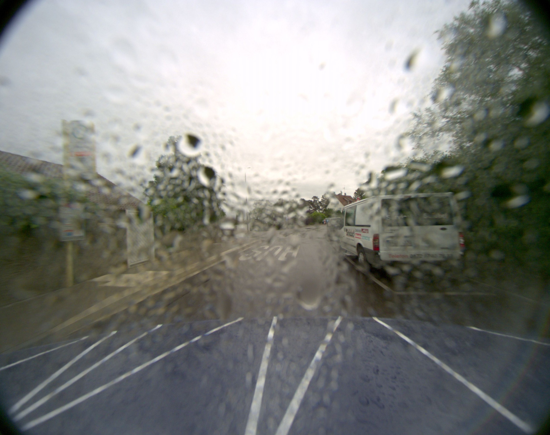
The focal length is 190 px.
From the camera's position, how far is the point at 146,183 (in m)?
10.2

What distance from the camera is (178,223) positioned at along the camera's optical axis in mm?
8149

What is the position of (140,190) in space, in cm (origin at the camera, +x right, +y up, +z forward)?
(-680, 146, 969)

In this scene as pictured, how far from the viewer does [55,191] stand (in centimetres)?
398

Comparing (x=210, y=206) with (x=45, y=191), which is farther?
(x=210, y=206)

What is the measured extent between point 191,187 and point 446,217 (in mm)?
9478

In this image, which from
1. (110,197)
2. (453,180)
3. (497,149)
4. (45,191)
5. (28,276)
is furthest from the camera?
(110,197)

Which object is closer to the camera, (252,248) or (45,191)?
(45,191)

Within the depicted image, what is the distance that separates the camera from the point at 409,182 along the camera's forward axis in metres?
10.3

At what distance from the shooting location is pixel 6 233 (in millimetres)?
3334

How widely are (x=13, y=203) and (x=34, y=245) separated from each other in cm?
92

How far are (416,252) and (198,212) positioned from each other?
28.7 ft

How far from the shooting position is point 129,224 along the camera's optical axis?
6.26 m

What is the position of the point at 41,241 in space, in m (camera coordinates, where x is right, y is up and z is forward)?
(-4.72, -0.44, 3.88)

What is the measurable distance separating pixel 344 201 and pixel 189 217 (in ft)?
244

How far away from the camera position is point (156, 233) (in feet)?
24.2

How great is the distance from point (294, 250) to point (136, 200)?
580 inches

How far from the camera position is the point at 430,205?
422cm

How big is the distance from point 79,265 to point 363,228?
22.8ft

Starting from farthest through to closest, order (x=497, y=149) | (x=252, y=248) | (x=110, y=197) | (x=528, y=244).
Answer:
1. (x=110, y=197)
2. (x=252, y=248)
3. (x=497, y=149)
4. (x=528, y=244)

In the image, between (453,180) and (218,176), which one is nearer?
(453,180)

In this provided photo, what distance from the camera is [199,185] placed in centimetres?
986

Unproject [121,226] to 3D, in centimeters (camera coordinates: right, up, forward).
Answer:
(-463, -22, 579)
